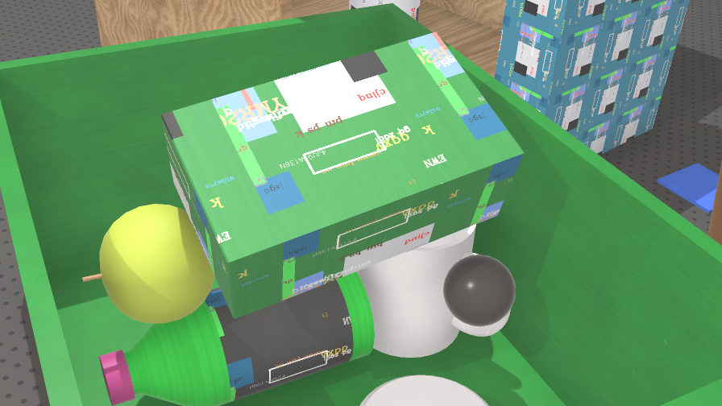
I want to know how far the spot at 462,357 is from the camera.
54cm
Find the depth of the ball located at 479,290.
45cm
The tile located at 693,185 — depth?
72cm
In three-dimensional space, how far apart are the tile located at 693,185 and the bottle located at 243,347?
47cm
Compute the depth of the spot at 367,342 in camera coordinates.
50cm
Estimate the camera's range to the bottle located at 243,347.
46cm
